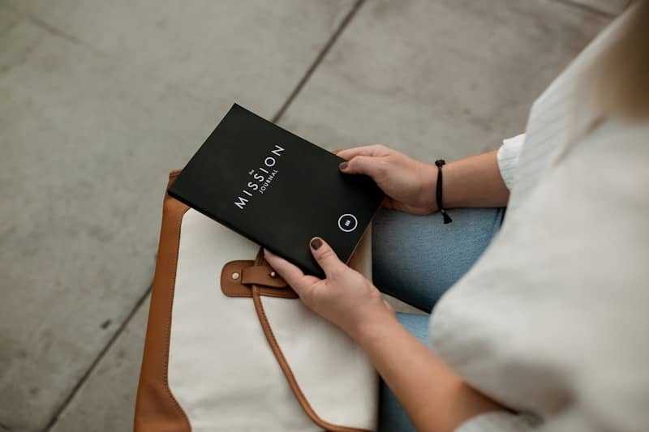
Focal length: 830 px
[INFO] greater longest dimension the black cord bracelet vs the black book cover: the black book cover
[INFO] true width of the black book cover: 14.7 cm
